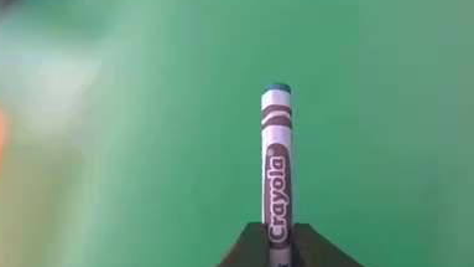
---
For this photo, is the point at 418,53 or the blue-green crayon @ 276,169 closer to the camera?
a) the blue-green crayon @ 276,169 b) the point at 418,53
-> a)
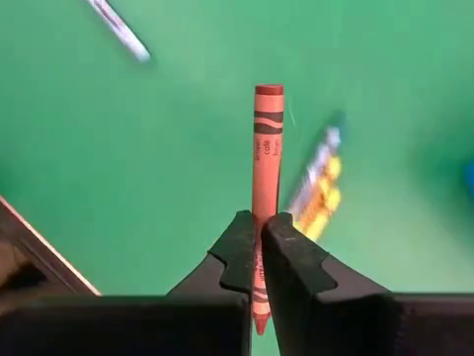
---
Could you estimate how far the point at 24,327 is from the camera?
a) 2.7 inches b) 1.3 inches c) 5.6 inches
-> b)
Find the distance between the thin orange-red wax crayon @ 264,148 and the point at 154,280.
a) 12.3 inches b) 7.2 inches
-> b)
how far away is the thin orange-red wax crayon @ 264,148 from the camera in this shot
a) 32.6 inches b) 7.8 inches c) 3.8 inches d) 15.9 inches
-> c)
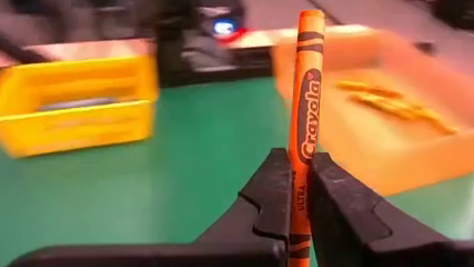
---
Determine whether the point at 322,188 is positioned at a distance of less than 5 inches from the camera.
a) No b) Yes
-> b)
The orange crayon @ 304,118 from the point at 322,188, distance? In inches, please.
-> 1.0 inches.
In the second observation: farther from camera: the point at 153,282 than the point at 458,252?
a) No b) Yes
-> b)
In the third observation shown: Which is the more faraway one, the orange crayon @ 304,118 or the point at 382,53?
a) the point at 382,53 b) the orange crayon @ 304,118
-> a)
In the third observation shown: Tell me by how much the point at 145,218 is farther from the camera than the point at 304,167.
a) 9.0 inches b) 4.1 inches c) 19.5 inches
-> a)
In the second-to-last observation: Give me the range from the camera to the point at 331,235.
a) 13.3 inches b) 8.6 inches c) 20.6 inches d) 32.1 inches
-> b)
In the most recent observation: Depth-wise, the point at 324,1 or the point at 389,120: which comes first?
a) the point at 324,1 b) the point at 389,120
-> b)
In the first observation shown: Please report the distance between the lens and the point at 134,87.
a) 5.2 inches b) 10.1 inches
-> b)
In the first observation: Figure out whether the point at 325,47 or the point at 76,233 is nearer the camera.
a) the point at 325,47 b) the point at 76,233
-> a)
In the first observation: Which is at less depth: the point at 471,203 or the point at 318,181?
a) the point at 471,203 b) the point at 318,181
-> a)
